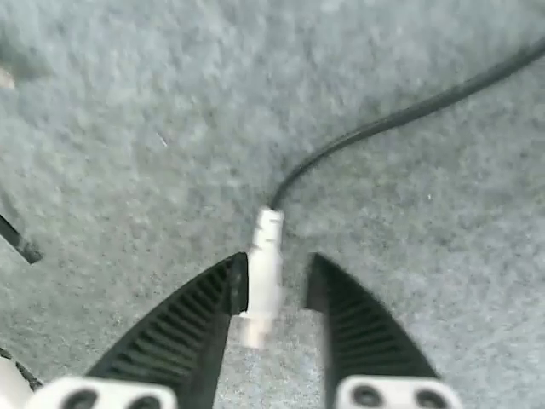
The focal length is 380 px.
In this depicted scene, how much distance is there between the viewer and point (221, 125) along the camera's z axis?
13.0 centimetres

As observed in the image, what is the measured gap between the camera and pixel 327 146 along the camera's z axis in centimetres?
13.1

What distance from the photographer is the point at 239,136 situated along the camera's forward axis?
0.132 meters

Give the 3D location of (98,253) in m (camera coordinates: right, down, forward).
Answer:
(-0.076, 0.020, 0.161)

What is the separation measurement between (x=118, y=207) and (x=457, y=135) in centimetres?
12.5

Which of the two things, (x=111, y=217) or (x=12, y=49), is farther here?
(x=111, y=217)

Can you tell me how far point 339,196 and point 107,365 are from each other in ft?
0.297

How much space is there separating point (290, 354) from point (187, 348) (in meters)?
0.103

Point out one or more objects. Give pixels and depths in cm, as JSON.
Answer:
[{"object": "small white two-prong plug", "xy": [264, 277], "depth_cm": 15.3}]

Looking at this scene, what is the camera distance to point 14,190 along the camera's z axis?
0.490 feet

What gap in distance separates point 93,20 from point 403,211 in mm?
120

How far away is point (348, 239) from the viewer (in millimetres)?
148

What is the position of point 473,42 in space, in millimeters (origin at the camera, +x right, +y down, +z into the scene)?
(56, -48, 113)

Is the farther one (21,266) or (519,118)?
(21,266)

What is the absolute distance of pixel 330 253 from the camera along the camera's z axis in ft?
0.498

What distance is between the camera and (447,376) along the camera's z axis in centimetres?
17.8

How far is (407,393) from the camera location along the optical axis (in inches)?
2.98

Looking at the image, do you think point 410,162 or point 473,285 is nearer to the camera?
point 410,162
